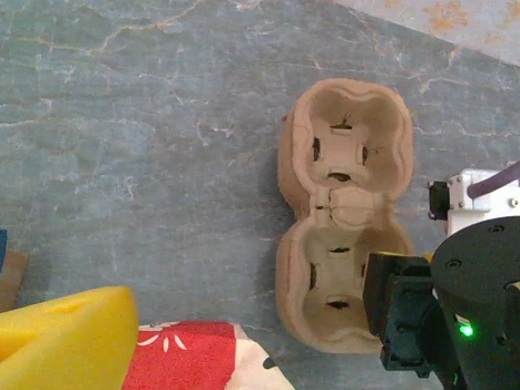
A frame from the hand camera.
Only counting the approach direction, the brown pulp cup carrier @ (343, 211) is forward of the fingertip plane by 218 millimetres.
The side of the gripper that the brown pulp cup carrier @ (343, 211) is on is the right.
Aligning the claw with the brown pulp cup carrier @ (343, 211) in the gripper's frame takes 22 millimetres to the right and 125 millimetres down.
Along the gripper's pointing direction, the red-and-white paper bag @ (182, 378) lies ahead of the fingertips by 35 millimetres.
